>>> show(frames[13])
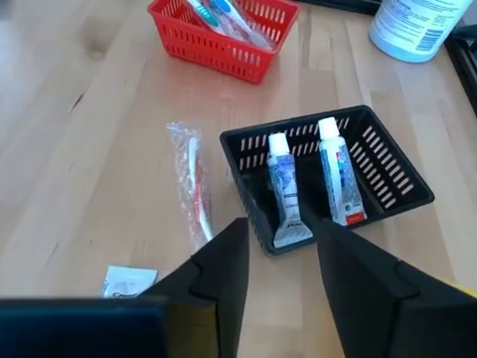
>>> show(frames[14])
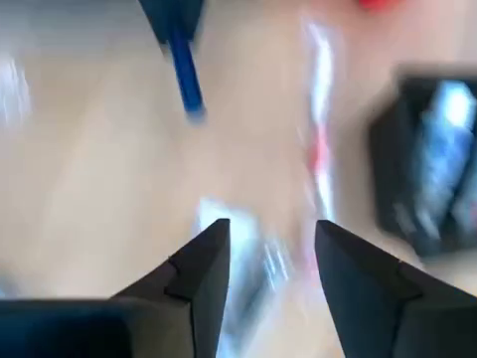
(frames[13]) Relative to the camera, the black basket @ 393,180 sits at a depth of twenty-nine centimetres.
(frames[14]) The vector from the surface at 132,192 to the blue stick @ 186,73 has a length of eight centimetres.
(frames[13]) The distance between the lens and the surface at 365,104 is thirty-nine centimetres.
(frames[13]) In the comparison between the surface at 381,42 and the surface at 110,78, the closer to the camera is the surface at 110,78.
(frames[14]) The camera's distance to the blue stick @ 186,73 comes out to sixteen centimetres.
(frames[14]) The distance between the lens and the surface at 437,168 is twenty centimetres.
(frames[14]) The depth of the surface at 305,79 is twenty-two centimetres.
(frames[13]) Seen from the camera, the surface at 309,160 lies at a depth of thirty-three centimetres.
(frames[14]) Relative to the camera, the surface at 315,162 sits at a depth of twenty-two centimetres.
